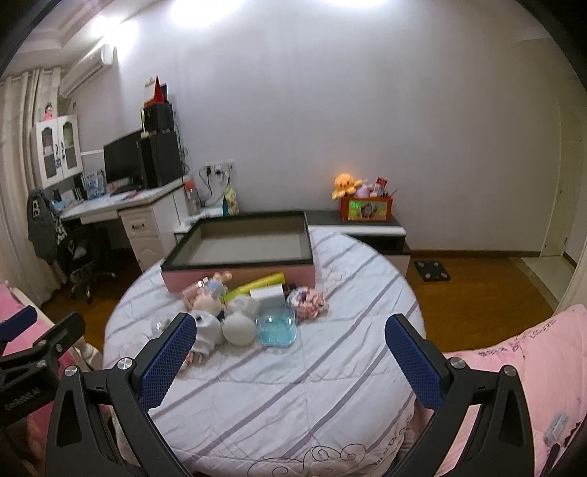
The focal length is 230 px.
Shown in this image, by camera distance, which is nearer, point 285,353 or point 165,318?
point 285,353

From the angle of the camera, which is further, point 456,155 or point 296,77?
point 456,155

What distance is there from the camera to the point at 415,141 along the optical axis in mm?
1265

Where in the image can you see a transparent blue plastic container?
[277,326]

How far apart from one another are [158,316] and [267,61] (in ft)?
5.154

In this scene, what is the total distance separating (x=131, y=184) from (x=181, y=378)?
1855mm

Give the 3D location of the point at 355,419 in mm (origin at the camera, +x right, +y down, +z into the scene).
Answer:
(69, 175, 181)

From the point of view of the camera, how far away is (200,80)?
3.843ft

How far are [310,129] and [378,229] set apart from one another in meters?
0.772

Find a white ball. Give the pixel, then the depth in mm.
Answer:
[238, 330], 275 mm

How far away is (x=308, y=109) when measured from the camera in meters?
1.258

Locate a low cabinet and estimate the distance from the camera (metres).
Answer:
(370, 229), 1.272 metres

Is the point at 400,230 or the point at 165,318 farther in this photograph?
the point at 400,230

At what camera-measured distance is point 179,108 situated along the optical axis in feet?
4.192

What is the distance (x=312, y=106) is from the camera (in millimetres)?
1246

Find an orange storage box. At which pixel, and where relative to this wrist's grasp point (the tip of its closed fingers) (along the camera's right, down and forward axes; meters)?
(365,209), offset (0.469, -0.298, 1.203)

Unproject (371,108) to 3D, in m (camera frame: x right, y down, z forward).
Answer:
(0.542, -0.943, 1.204)

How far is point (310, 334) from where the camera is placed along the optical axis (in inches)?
11.60

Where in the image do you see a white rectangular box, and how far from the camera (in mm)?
(268, 293), 330 mm

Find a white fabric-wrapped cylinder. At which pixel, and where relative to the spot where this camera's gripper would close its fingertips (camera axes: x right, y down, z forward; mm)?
[205, 326], offset (-105, 57, 128)

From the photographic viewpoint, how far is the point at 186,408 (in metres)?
0.193

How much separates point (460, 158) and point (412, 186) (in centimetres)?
50.8

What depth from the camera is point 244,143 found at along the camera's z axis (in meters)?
1.402
